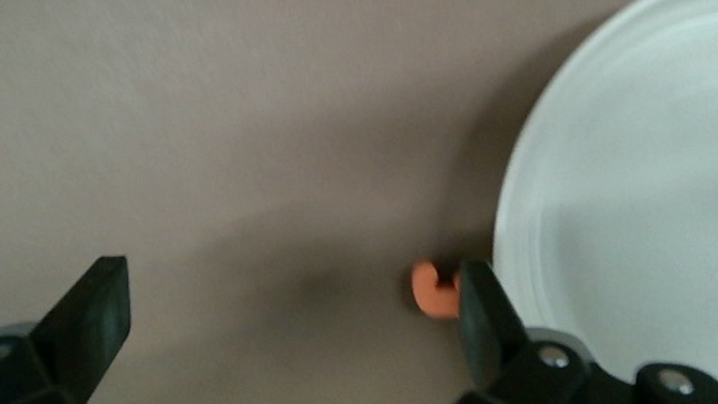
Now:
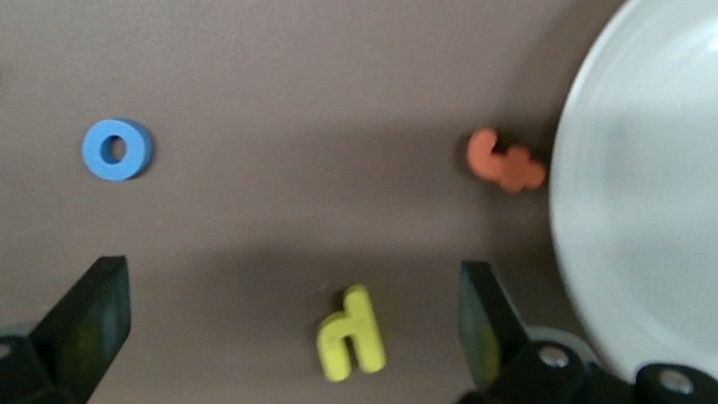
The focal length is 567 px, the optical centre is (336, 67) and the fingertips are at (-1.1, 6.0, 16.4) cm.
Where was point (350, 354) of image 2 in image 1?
out of view
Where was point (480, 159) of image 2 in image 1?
[427, 295]
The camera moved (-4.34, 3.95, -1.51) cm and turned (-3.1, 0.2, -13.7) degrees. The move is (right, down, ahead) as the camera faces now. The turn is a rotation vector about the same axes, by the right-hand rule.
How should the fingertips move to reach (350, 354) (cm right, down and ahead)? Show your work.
Same point in image 1: out of view, so can't triangulate
Depth by eye ≈ 23.1 cm
Right of the camera = (x - centre x) * depth / focal length = (350 - 336) * 23.1 / 567 = 0.6 cm
Down from the camera = (y - centre y) * depth / focal length = (354 - 67) * 23.1 / 567 = 11.7 cm
Offset = (right, down, depth) - fingertips = (0.6, 11.7, 23.1) - (-1.1, 6.0, 16.4) = (1.7, 5.7, 6.7) cm
Would closing now pinch that exact spot? no
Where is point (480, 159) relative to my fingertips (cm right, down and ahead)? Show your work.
Same point in image 1: (427, 295)
Lens distortion: small
Without the rotation = (427, 295) rotated by (3.1, -0.2, 13.7) degrees = (371, 275)
Shift in y = 275 - 159 = 116 px
Pixels from centre = 275 - 67 = 208 px
Depth = (focal length * move down - pixels from centre * move ahead) / shift = (567 * 3.95 - 208 * (-1.51)) / 116 = (2239.65 - (-314.08)) / 116 = 2553.73 / 116 = 22.0 cm
Right of the camera = (x - centre x) * depth / focal length = (480 - 336) * 22.0 / 567 = 5.6 cm
Down from the camera = (y - centre y) * depth / focal length = (159 - 67) * 22.0 / 567 = 3.6 cm
Offset = (right, down, depth) - fingertips = (5.6, 3.6, 22.0) - (-1.1, 6.0, 16.4) = (6.7, -2.4, 5.6) cm
Would closing now pinch that exact spot? no
